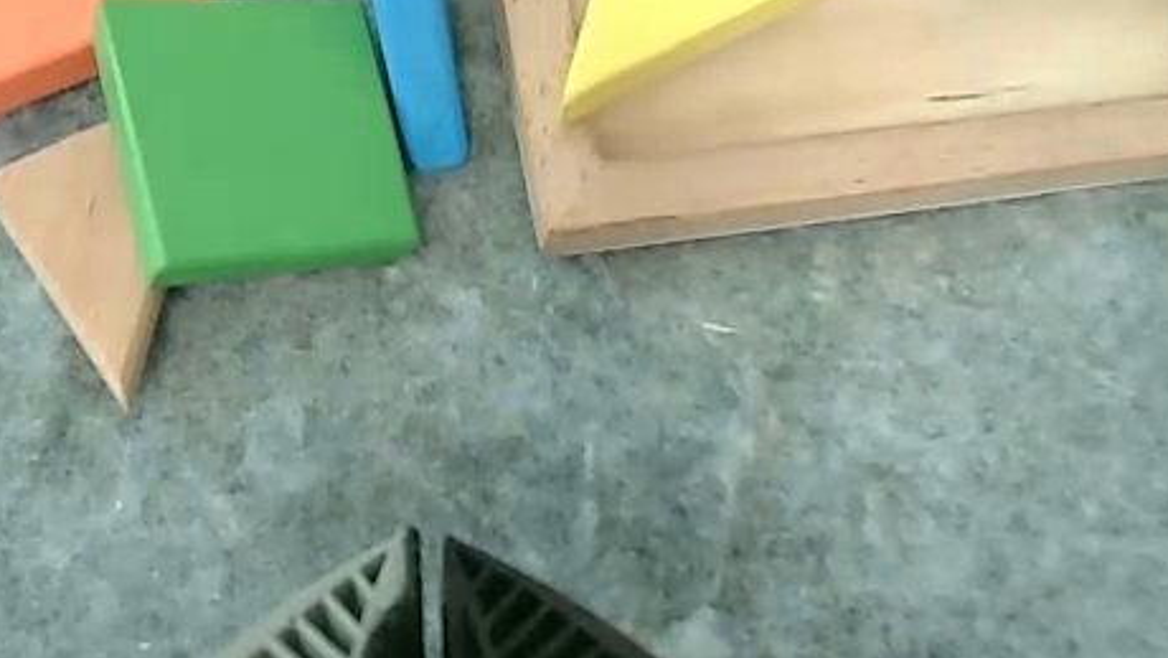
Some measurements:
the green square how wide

35 mm

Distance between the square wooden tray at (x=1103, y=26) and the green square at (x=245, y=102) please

127 mm

